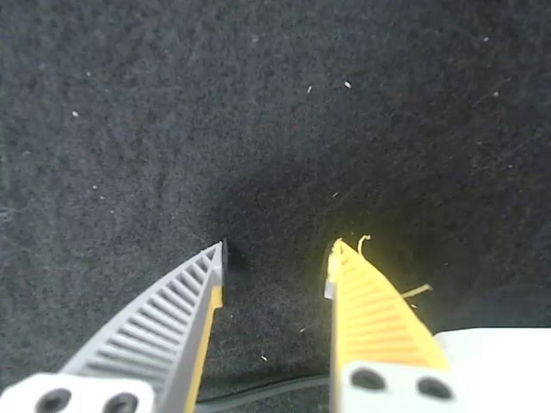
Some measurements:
- Find the distance between the surface at column 46, row 135 and the camera. Report lengths in millimeters. Digits only.
= 108
- In the actual world, the surface at column 427, row 252 is how far from the surface at column 138, row 268, in millimeters? Digits only.
= 90
- Work out how far the surface at column 46, row 135 is from the surface at column 51, row 243. Report lengths in millimeters. Digits only.
= 32
- Camera distance of the surface at column 51, row 298, in millimeters? Digits only.
= 123
- Estimate the camera's range to the surface at column 67, row 253. Report lengths in millimeters. Digits only.
= 119
- Say whether the surface at column 51, row 243 is located less than 190 millimetres from the camera that shot this.
= Yep.
